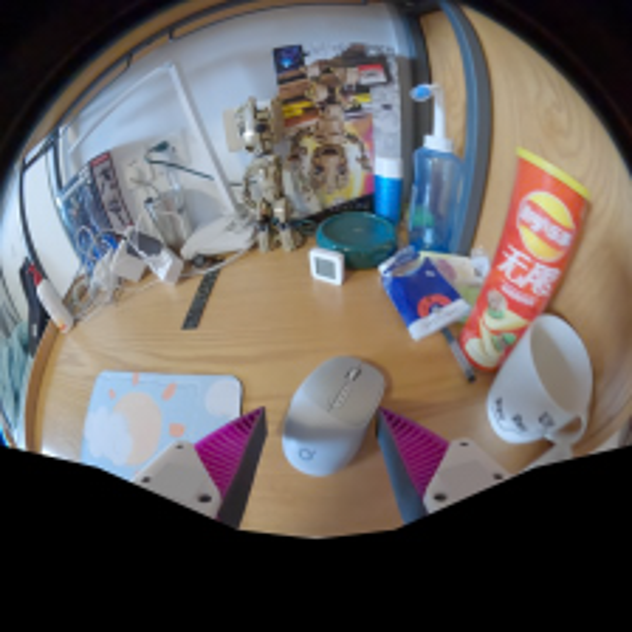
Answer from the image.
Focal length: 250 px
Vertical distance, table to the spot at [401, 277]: 0.023 meters
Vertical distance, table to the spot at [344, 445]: 0.034 meters
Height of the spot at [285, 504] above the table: 0.000 meters
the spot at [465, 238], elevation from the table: 0.050 meters
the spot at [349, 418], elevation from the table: 0.042 meters
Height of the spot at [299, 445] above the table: 0.034 meters
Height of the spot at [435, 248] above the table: 0.019 meters
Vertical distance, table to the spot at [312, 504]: 0.000 meters
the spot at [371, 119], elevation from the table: 0.197 meters
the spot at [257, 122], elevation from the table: 0.211 meters
